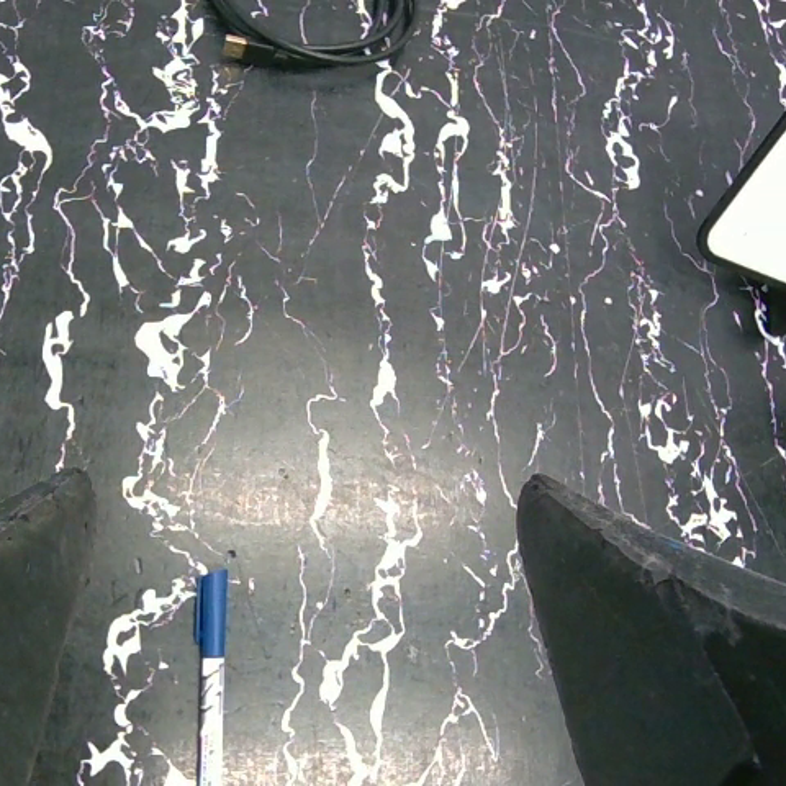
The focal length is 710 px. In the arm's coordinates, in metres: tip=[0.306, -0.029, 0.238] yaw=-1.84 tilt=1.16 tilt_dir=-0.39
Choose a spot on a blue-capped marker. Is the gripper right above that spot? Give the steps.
Blue-capped marker: at (208, 672)
Where the gripper would land: (193, 548)
Gap right in the picture ≈ 0.009 m
Gap up in the picture ≈ -0.058 m
Picture right, in the arm's axes = (cos(yaw), sin(yaw)) = (cos(-1.84), sin(-1.84)) = (-0.266, -0.964)
Picture up, in the arm's axes = (-sin(yaw), cos(yaw)) = (0.964, -0.266)
Move = gap right · picture right + gap up · picture up = 0.009 · (-0.266, -0.964) + (-0.058) · (0.964, -0.266) = (-0.058, 0.007) m
New position = tip + move = (0.306, -0.029) + (-0.058, 0.007) = (0.248, -0.022) m
Length of the move = √((-0.058)² + 0.007²) = 0.058 m
Lined up (within 0.02 m)? 0.058 ≥ 0.02, so no
